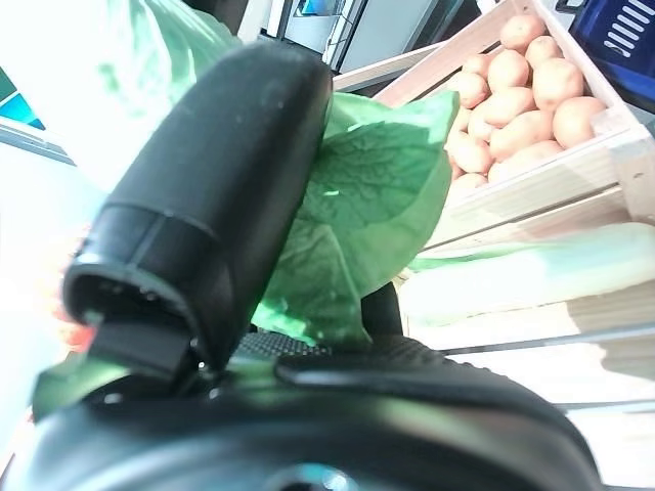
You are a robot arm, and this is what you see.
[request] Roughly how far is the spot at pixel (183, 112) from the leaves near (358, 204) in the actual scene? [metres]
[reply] ~0.052 metres.
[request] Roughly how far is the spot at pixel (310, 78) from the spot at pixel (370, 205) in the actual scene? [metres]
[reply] ~0.038 metres.
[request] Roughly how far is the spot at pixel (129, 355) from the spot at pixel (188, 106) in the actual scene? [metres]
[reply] ~0.045 metres.
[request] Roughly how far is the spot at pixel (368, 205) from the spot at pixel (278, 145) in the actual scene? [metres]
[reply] ~0.039 metres.
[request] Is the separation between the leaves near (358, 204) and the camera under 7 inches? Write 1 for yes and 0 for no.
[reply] 1
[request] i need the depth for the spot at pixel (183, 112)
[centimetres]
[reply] ~5.8 centimetres.
